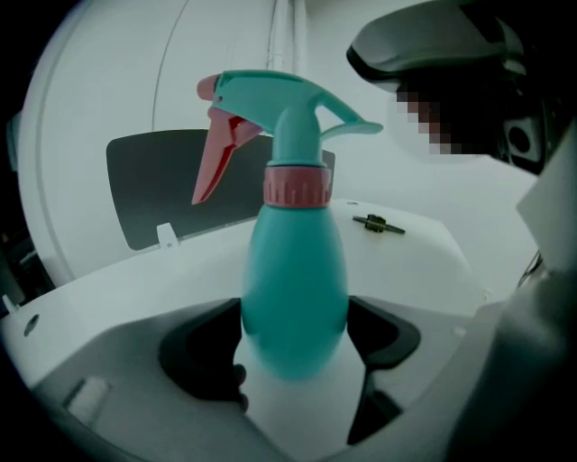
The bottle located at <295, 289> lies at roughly 5.4 centimeters from the camera.
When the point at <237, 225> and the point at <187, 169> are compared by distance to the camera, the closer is the point at <187, 169>.
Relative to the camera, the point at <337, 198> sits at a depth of 81.7 centimeters.
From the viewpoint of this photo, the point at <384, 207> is 66.1 centimeters away.
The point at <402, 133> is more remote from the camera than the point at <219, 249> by 24.1 centimeters.
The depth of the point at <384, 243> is 30.1 centimeters.
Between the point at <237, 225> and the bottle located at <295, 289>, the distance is 37.2 centimeters.
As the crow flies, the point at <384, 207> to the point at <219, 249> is 79.4 centimeters.
